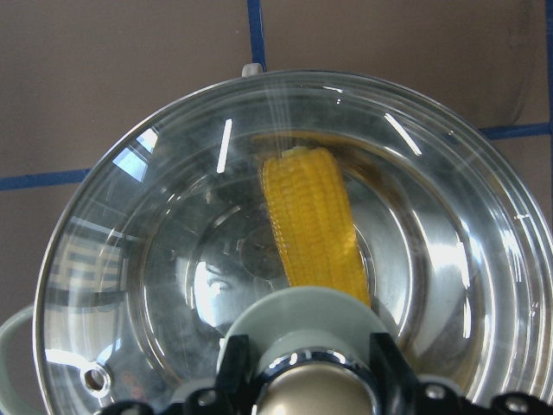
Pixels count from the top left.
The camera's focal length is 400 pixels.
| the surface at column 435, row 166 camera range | 20 cm |
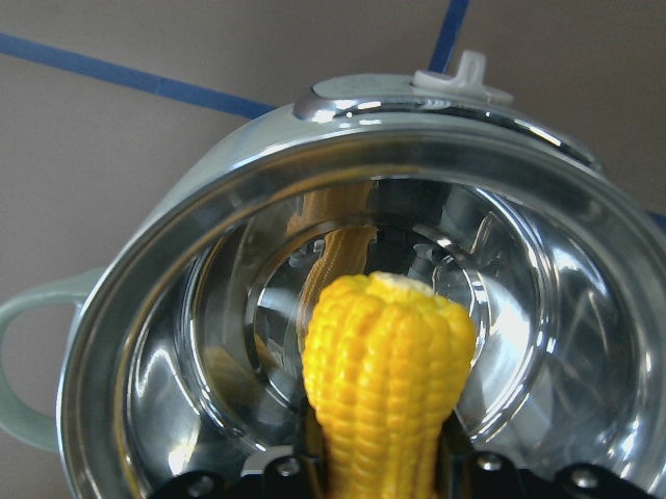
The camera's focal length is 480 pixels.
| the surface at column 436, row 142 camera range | 15 cm |
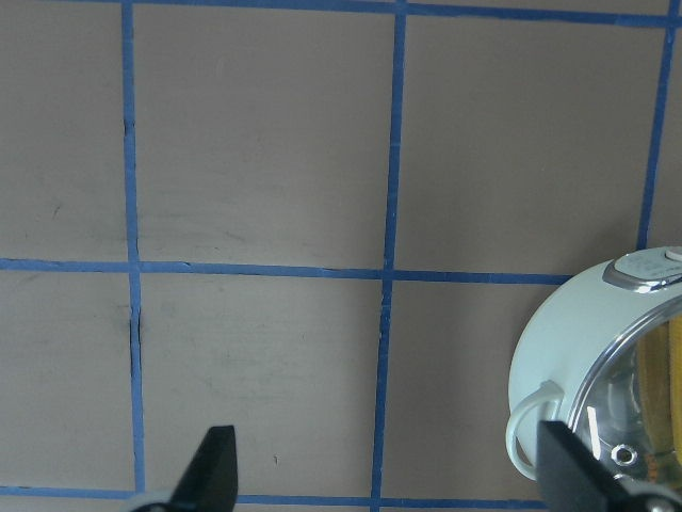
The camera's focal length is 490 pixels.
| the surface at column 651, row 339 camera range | 42 cm |
